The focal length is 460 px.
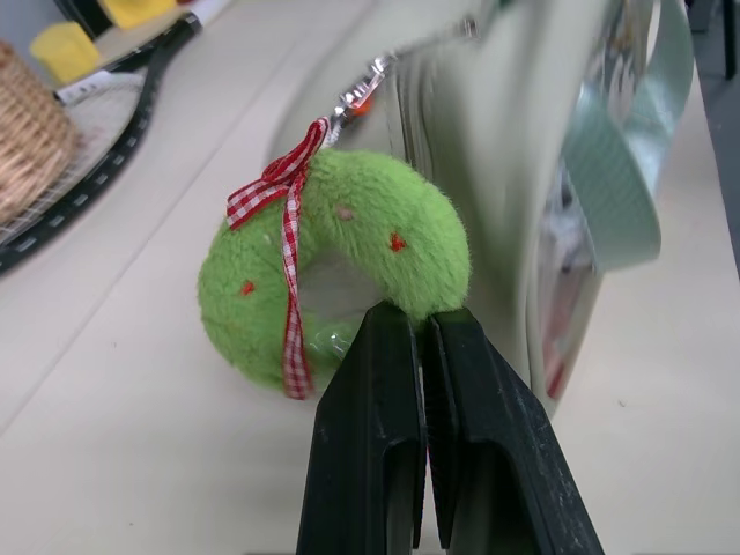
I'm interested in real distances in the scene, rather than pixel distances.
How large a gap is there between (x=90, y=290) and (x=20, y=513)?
0.149 m

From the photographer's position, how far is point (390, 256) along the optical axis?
8.8 cm

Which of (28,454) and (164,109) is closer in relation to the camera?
(28,454)

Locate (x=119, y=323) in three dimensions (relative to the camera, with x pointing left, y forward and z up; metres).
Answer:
(0.165, 0.302, -0.027)

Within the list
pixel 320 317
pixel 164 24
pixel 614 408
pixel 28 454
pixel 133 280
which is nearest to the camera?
pixel 320 317

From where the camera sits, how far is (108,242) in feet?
1.176

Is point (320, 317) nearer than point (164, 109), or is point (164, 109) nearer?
point (320, 317)

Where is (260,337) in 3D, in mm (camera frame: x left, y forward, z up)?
(26, 109, -13)

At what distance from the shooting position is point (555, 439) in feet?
0.208

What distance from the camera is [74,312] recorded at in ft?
1.048

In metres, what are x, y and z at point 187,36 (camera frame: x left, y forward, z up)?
(0.234, 0.583, 0.320)

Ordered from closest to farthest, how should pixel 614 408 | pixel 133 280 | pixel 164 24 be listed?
pixel 614 408 → pixel 133 280 → pixel 164 24

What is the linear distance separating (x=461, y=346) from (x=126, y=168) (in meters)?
0.439

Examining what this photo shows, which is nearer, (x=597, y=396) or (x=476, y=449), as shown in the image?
(x=476, y=449)

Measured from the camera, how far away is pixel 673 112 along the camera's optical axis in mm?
210

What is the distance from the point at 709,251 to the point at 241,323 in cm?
24.5

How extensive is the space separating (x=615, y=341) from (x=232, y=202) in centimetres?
19.0

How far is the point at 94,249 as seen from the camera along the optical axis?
35.8cm

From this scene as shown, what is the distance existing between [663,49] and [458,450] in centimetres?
21.9

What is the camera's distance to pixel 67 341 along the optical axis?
0.997ft

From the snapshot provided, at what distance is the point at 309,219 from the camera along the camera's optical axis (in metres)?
0.098

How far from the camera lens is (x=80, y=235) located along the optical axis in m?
0.375

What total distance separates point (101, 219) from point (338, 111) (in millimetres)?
349
